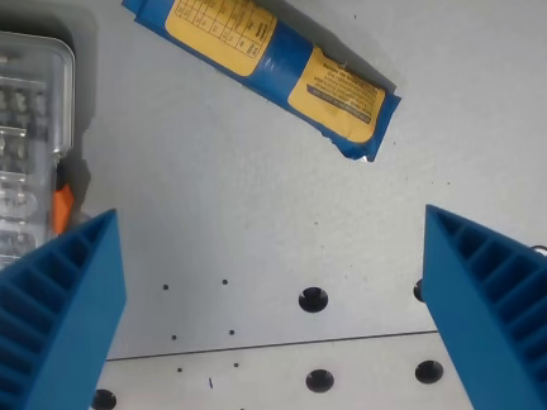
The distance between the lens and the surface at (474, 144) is 42.6cm.
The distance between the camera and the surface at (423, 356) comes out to 48.1cm.
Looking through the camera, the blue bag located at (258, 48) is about 37.6cm away.
